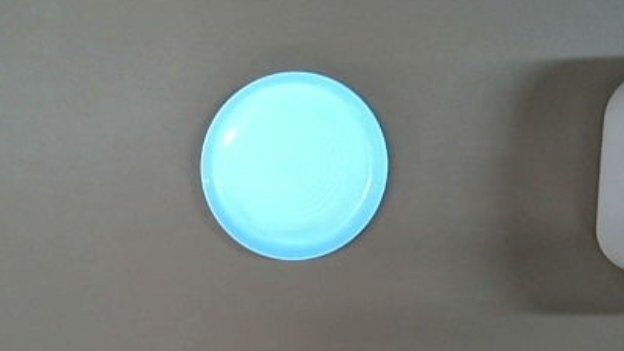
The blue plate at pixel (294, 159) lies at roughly 60.4 centimetres from the camera.
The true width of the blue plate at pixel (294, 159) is 18.4 centimetres.
